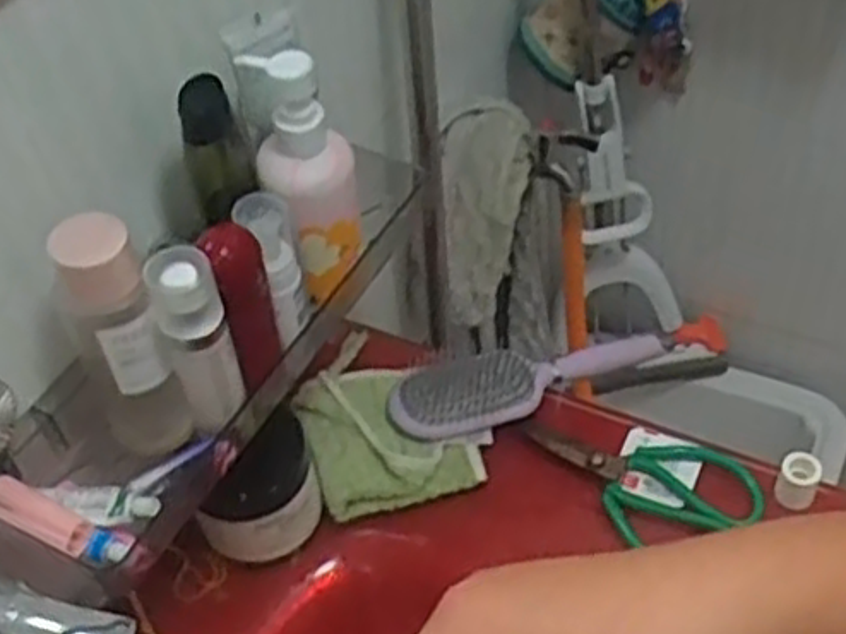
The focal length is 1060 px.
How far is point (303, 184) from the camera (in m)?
0.625
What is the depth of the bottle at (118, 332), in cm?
59.3
